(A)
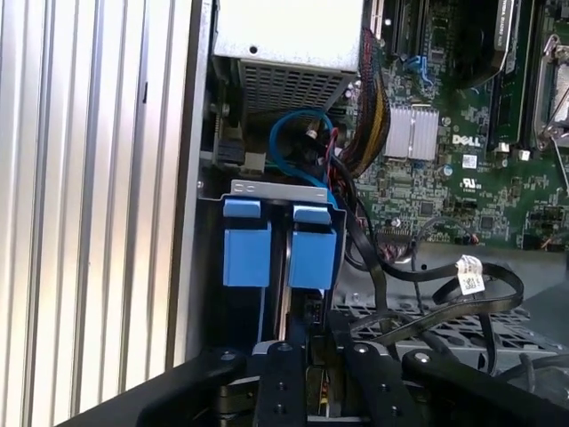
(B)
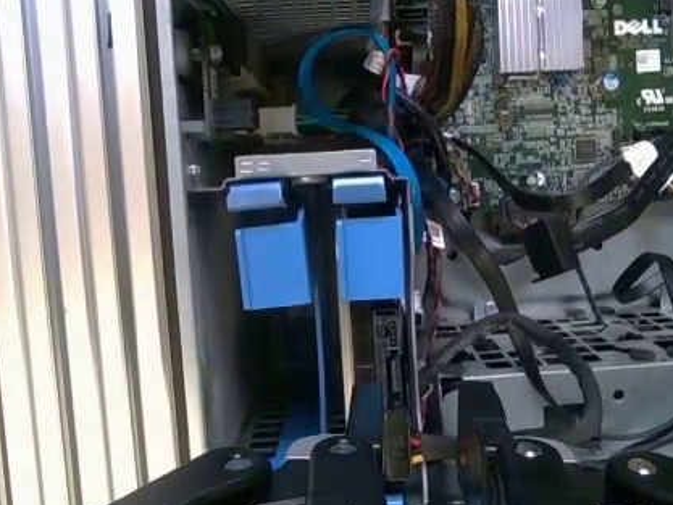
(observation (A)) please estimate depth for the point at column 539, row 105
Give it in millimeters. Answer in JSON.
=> {"answer_mm": 308}
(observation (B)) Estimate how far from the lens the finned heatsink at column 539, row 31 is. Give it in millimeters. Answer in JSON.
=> {"answer_mm": 313}
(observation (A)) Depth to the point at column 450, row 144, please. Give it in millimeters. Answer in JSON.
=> {"answer_mm": 305}
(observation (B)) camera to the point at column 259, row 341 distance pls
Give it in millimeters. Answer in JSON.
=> {"answer_mm": 307}
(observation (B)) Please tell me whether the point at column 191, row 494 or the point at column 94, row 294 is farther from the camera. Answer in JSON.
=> {"answer": "point at column 94, row 294"}
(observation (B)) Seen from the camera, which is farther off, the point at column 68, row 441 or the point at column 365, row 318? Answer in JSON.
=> {"answer": "point at column 68, row 441"}
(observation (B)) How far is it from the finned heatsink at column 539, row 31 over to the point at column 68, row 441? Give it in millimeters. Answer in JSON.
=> {"answer_mm": 343}
